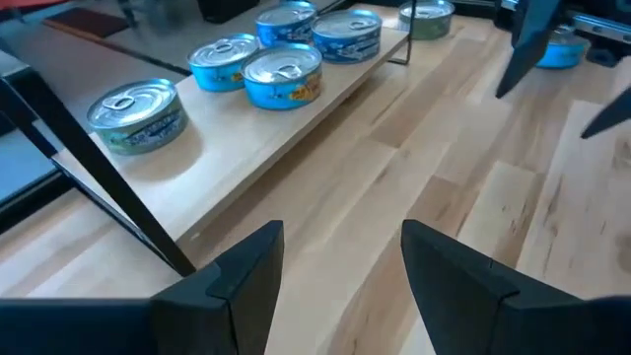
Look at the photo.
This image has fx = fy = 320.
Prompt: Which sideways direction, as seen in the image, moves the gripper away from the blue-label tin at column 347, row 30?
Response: left

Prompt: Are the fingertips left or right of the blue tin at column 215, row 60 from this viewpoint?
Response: right

